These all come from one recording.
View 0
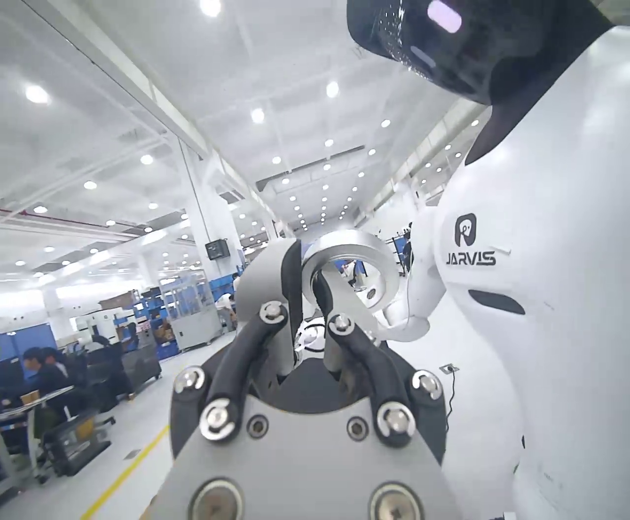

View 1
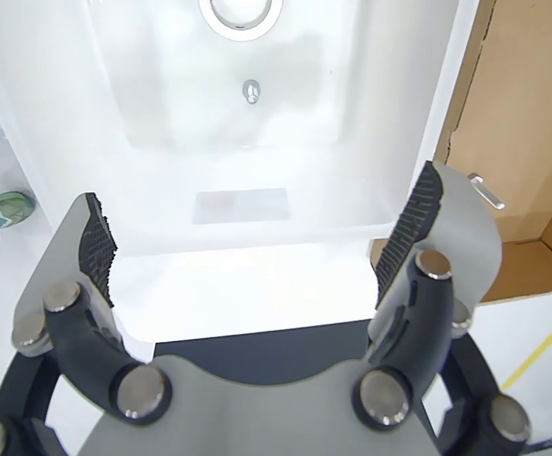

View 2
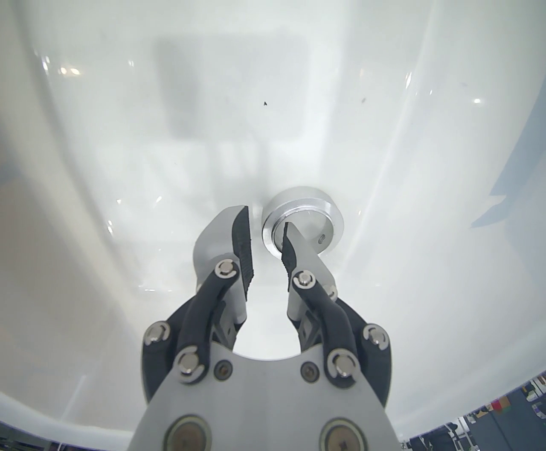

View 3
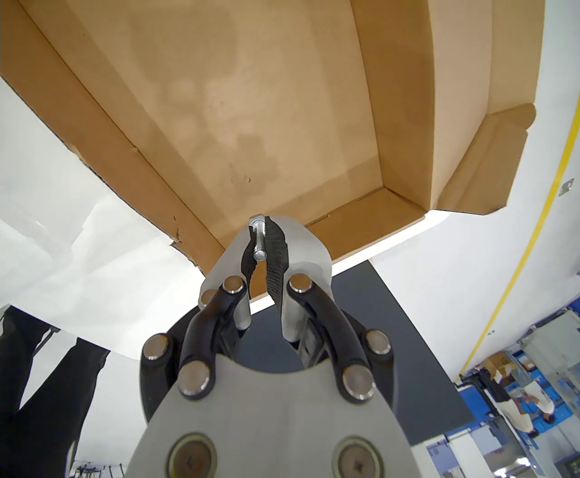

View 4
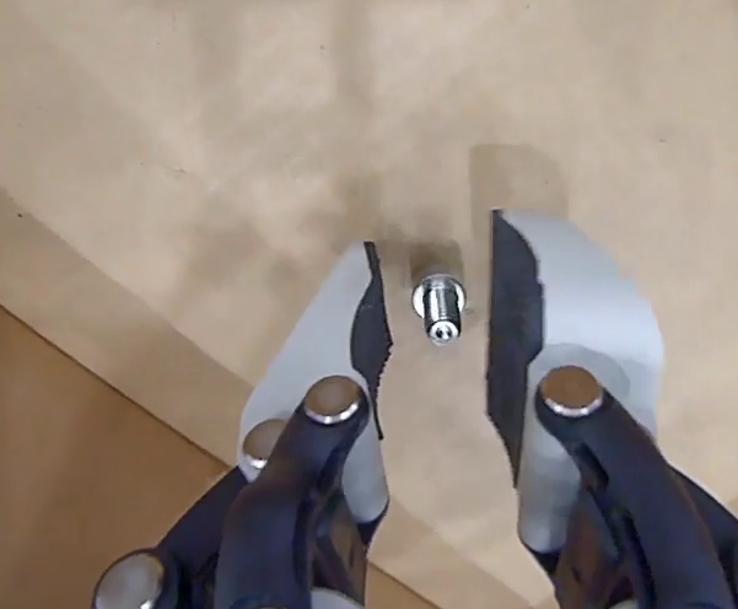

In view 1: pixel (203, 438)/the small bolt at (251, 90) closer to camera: Pixel (203, 438).
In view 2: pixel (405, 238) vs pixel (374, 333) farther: Pixel (405, 238).
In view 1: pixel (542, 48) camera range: 0.2 metres.
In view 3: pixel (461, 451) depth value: 3.5 metres.
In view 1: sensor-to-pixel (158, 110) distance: 0.2 metres.
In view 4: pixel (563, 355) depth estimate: 0.1 metres.
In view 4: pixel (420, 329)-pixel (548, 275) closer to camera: Pixel (548, 275).
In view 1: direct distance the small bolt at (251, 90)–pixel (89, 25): 0.1 metres.
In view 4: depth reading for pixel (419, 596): 0.2 metres.
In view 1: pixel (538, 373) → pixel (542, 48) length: 3.4 metres.
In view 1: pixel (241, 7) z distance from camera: 0.2 metres.
